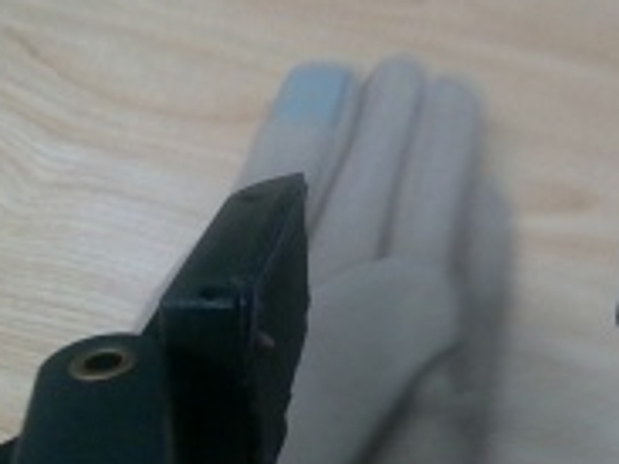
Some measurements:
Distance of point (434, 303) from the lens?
Approximately 0.152 m.
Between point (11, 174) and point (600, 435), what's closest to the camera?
Point (600, 435).
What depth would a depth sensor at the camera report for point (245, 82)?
Approximately 0.224 m.
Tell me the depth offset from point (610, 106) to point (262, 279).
Approximately -0.126 m.
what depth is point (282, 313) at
Approximately 0.087 m.
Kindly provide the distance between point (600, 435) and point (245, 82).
Approximately 0.139 m.
